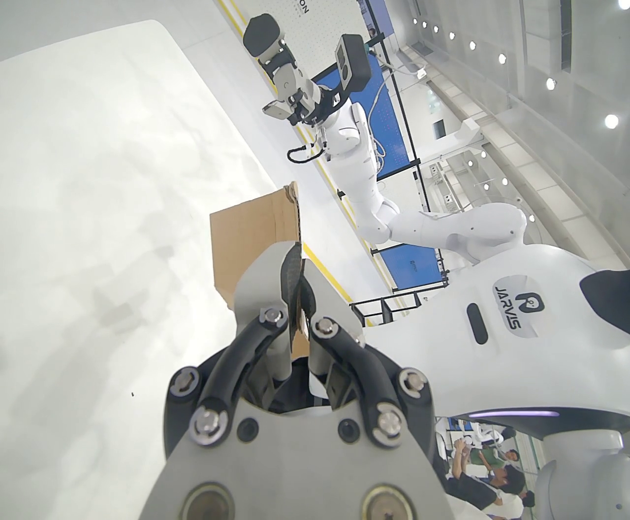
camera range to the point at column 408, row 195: 347 centimeters
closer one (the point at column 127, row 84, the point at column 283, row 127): the point at column 127, row 84
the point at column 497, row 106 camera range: 425 centimeters
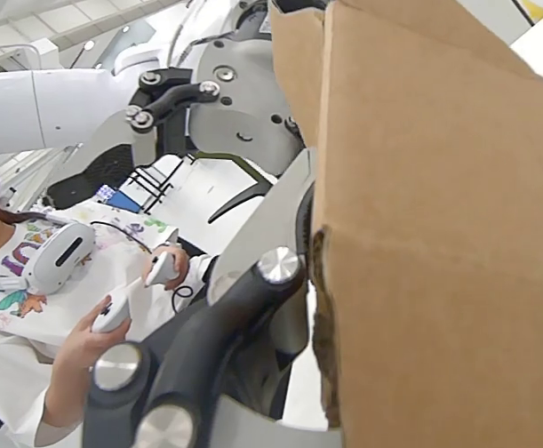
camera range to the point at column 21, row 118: 49 centimeters
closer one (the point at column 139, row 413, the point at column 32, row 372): the point at column 139, row 413
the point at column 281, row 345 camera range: 9 centimeters
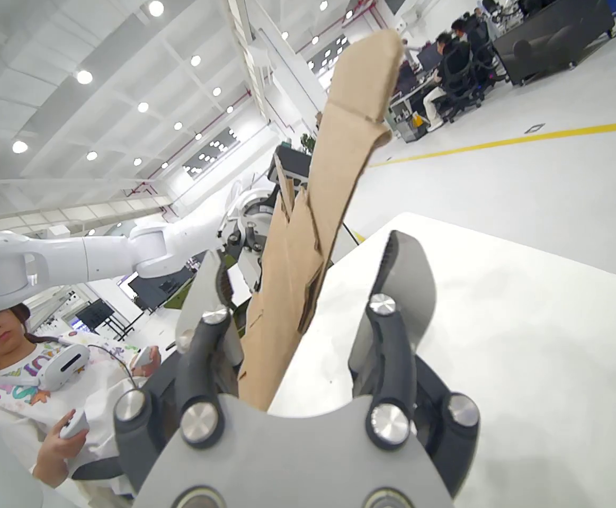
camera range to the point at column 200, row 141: 607 centimeters
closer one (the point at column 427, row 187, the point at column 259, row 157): the point at column 427, row 187
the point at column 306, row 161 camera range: 27 centimeters
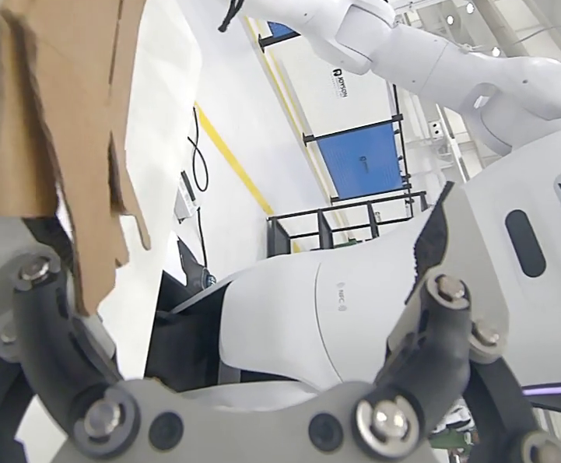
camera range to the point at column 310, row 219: 321 centimeters
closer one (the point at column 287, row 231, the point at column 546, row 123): the point at column 546, row 123
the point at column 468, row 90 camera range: 52 centimeters
